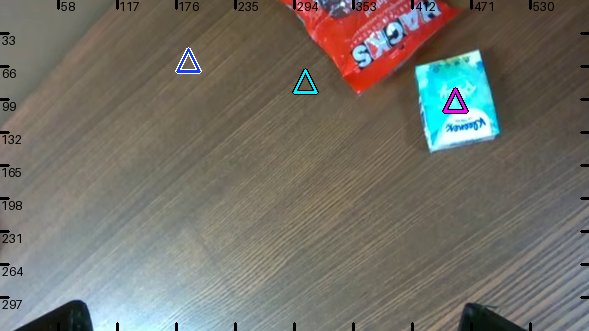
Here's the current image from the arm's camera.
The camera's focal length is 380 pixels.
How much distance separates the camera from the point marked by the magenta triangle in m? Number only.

0.325

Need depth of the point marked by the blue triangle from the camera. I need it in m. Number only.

0.435

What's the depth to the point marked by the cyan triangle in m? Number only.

0.394

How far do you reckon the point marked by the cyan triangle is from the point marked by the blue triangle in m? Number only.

0.143

